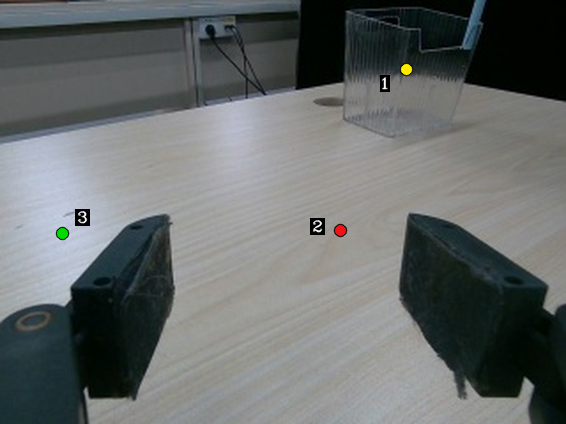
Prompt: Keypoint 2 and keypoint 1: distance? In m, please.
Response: about 0.200 meters

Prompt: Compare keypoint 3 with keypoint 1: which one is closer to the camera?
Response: keypoint 3

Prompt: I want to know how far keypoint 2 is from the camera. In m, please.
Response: about 0.256 meters

